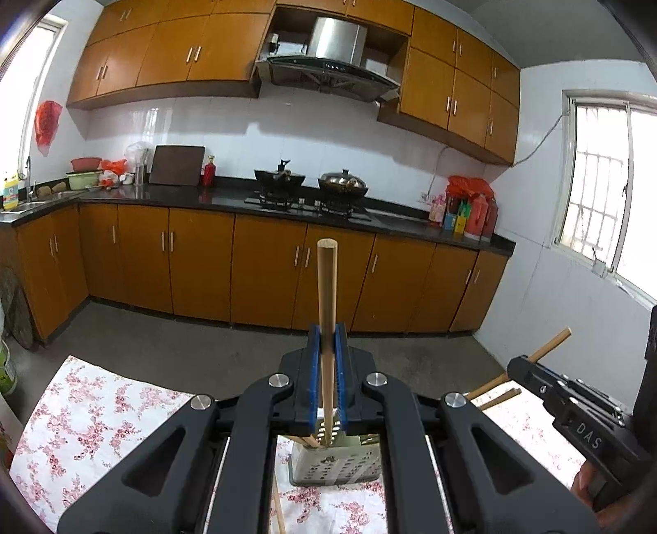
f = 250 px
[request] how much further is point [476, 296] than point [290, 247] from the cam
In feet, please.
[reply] Depth difference is 1.1 ft.
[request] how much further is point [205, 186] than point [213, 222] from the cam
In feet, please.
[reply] Depth difference is 1.2 ft.
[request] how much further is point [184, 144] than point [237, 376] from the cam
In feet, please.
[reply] Depth difference is 1.1 ft.
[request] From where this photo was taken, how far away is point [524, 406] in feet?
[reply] It's 1.3 ft away.
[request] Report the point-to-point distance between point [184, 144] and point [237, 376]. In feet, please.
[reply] ~5.2 ft
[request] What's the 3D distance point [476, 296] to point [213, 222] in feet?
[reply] Estimated: 6.0 ft.
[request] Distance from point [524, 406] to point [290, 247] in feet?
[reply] 4.0 ft
